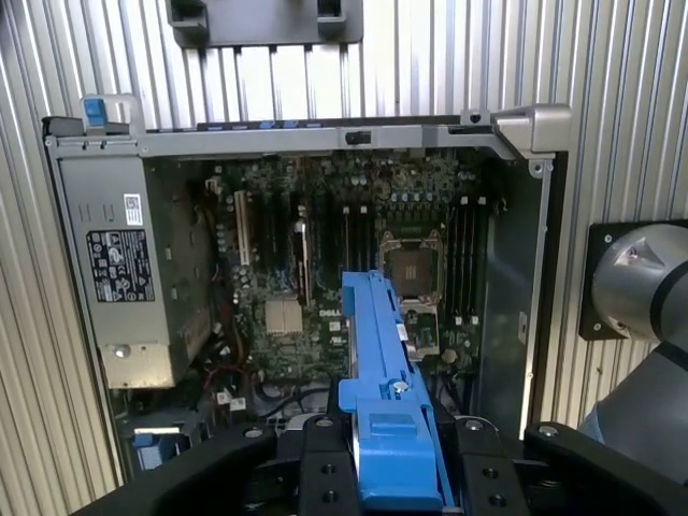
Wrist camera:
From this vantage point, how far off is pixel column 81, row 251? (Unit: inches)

14.0 inches

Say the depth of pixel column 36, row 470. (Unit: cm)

62.6 centimetres

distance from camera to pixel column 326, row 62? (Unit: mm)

474 millimetres

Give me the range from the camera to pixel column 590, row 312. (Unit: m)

0.565 metres

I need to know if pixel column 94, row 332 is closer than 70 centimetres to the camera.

yep

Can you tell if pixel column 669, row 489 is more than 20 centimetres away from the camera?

nope

